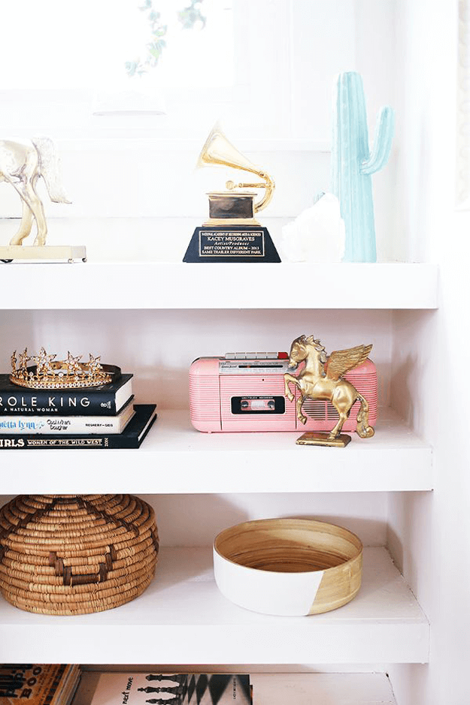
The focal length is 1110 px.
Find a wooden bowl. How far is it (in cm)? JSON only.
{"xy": [287, 565], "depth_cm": 205.9}
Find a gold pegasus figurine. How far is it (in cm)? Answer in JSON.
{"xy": [328, 387], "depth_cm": 184.4}
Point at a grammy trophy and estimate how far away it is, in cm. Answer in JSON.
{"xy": [233, 212], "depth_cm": 188.6}
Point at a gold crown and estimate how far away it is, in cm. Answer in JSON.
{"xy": [57, 372], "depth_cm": 189.1}
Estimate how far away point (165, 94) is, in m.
2.125
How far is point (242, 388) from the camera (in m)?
1.908
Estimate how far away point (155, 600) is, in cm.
194.0
